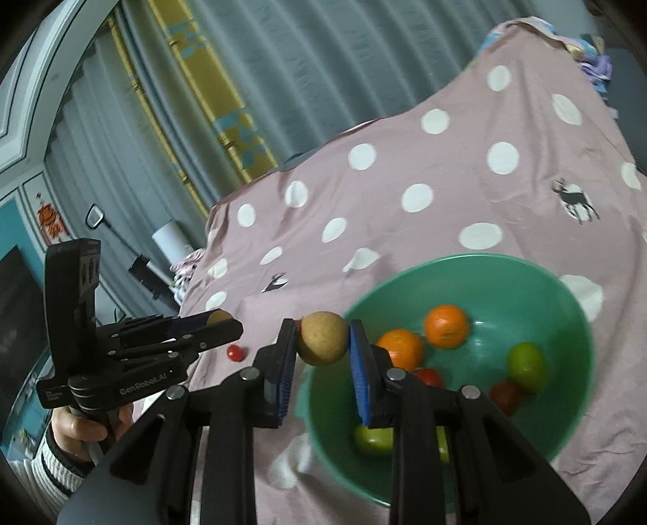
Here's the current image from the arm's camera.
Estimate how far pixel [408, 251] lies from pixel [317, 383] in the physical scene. It comes to 27 cm.
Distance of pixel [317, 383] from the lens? The camera is 18 cm from pixel [317, 383].
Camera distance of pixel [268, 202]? About 69 cm from the camera.
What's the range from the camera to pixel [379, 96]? I'd estimate 83 cm.
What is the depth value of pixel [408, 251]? 38 cm or so.
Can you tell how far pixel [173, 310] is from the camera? It's about 142 cm away.
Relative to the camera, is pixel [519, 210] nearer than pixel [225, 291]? Yes.
